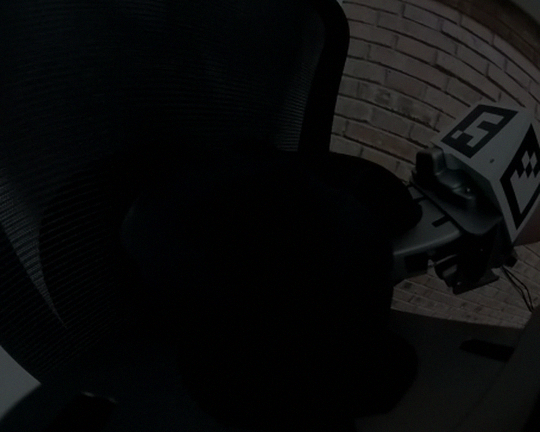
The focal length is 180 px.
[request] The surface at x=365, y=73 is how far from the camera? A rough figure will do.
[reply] about 0.37 m
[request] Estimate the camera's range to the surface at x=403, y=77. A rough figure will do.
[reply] about 0.33 m
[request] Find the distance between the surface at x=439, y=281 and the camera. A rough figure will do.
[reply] about 0.53 m
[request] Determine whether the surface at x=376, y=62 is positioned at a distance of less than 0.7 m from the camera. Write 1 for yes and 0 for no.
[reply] 1
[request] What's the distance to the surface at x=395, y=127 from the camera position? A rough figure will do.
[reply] about 0.40 m
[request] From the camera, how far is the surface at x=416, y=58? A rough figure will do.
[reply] about 0.29 m
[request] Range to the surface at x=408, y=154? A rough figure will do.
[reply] about 0.42 m
